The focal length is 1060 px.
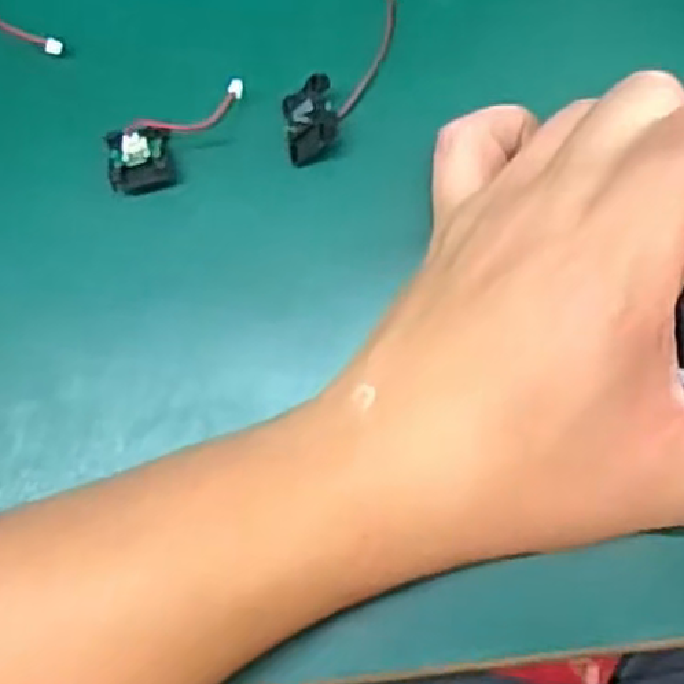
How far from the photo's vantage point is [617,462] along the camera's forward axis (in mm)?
268

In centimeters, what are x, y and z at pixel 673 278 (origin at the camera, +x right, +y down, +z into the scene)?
(7.9, -1.5, 25.8)

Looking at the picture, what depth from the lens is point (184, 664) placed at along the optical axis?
0.888 ft

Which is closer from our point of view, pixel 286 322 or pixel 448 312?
pixel 448 312

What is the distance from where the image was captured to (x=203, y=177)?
13.71 inches

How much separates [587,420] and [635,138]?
7.2 centimetres

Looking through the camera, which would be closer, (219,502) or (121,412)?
(219,502)

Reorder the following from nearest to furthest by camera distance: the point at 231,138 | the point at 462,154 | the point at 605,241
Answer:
the point at 605,241
the point at 462,154
the point at 231,138

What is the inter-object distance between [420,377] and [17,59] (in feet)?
0.61

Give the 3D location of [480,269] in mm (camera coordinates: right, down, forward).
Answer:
(36, -19, 278)

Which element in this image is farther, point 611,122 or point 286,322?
point 286,322

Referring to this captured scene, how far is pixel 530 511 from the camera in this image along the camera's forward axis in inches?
10.69

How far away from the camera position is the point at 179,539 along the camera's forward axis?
0.28 meters

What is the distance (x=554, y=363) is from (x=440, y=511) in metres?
0.05

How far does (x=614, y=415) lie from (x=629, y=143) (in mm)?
68

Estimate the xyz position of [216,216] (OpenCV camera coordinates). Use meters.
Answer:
(-0.042, -0.042, 0.348)

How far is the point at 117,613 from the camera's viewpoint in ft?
0.88

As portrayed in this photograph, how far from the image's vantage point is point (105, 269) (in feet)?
1.14

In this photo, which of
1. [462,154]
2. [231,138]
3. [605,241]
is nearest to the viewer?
[605,241]

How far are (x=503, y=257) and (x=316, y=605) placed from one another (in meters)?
0.10

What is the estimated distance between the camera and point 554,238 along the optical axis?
0.27 meters

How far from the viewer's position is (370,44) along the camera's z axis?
1.126 feet

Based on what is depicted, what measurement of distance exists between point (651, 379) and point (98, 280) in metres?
0.18
